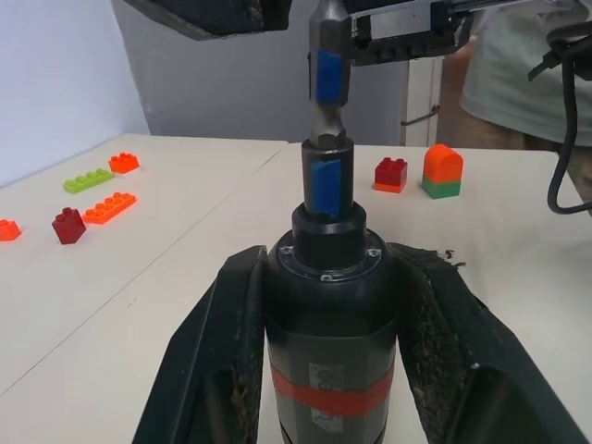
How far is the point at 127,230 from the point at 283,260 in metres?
0.389

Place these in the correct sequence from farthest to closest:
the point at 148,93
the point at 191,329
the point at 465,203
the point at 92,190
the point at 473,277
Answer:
the point at 148,93
the point at 92,190
the point at 465,203
the point at 473,277
the point at 191,329

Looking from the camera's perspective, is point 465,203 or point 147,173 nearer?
point 465,203

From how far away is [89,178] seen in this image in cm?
55.8

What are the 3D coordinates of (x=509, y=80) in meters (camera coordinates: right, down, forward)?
(0.446, -0.307, 0.766)

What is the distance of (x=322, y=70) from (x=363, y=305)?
0.047m

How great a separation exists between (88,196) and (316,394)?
533 millimetres

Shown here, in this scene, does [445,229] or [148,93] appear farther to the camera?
[148,93]

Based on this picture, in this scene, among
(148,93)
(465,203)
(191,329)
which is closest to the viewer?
(191,329)

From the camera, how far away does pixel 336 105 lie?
72 mm

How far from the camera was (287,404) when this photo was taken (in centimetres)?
9.5

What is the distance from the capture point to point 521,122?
0.788 meters

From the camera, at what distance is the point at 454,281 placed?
0.071 metres

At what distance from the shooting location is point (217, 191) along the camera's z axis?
48.7 centimetres

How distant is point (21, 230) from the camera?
0.444m

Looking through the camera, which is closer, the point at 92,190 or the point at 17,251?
the point at 17,251

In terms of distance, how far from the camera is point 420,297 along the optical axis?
7.3 cm

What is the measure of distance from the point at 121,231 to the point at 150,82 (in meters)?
0.528

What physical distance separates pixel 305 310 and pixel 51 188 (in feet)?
2.040

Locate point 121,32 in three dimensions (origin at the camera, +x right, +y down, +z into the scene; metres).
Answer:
(-0.373, -0.410, 0.767)

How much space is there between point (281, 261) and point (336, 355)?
24 mm

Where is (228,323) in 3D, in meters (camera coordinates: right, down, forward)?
(-0.012, 0.017, 0.065)

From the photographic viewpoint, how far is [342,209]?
0.254 ft
